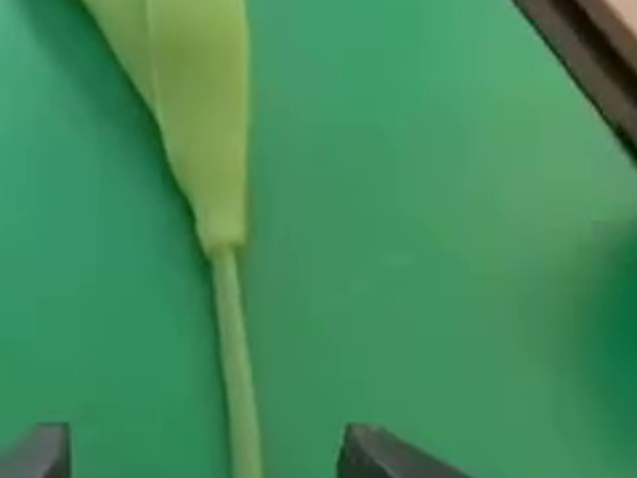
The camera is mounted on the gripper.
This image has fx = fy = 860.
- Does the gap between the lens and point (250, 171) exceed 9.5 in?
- No
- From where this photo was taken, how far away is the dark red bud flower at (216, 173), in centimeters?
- 15.2 cm
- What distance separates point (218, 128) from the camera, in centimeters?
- 15.2 cm
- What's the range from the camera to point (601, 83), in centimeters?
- 19.4 cm
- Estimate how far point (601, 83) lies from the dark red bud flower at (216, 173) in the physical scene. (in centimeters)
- 8.7 cm
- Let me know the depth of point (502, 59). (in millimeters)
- 195 mm
